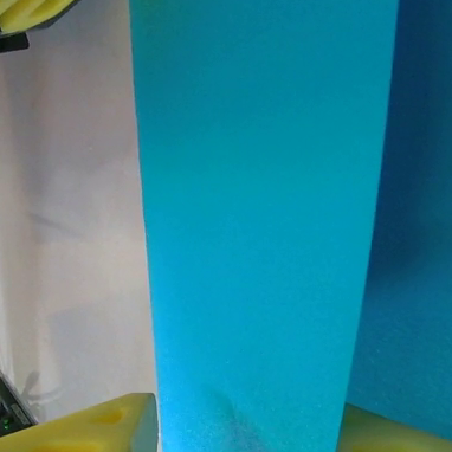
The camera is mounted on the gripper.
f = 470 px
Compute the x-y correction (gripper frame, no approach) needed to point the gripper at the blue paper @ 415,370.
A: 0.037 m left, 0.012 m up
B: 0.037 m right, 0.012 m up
B
